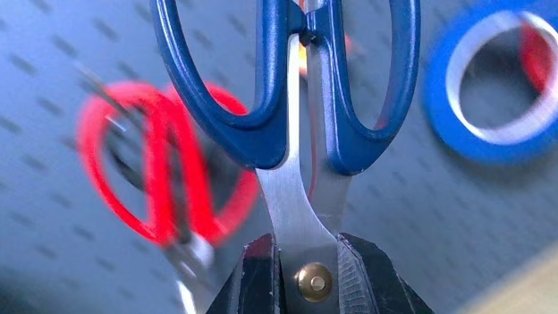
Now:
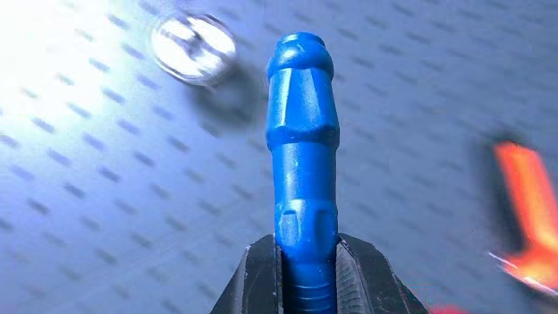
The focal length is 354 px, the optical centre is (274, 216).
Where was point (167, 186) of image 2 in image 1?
out of view
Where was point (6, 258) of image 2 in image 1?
out of view
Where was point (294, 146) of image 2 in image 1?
moved
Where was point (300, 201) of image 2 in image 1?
moved
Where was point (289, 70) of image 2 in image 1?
out of view
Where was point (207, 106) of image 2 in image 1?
out of view
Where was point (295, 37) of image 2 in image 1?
out of view
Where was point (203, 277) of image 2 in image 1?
out of view
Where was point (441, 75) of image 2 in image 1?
out of view
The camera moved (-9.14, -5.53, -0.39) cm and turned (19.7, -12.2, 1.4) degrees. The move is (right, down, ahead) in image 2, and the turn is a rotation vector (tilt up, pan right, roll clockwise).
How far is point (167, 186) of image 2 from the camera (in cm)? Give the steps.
Match in image 1: out of view, so can't triangulate
Estimated depth ~ 23.7 cm
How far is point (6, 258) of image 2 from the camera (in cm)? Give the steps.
Match in image 1: out of view, so can't triangulate
Estimated depth ~ 22.2 cm
